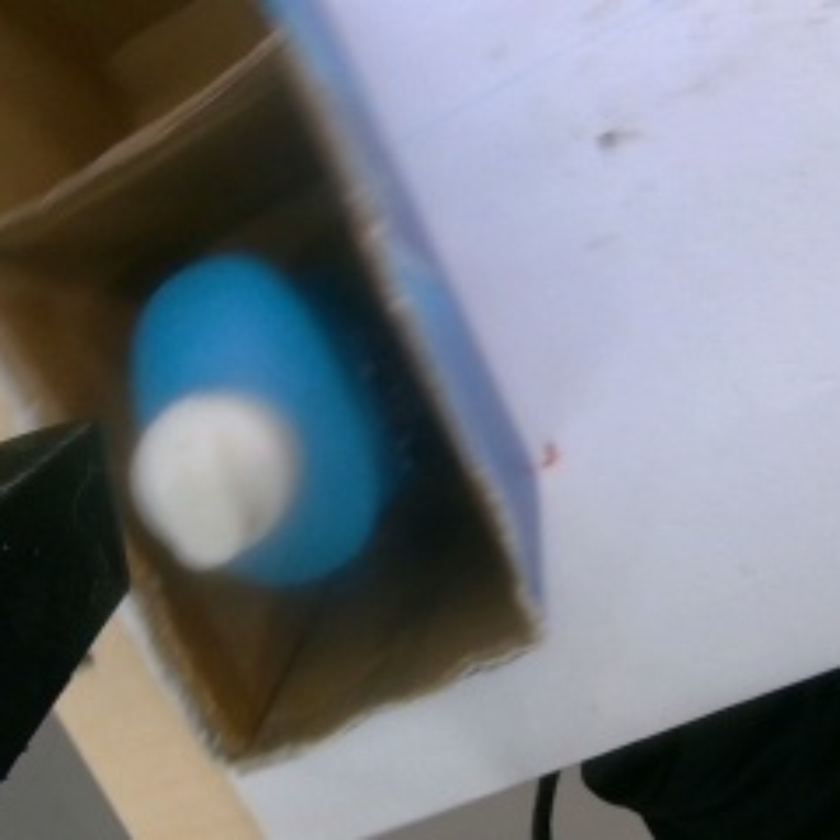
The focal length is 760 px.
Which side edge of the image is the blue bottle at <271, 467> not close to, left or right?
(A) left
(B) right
B
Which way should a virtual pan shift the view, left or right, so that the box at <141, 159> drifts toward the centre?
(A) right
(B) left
B
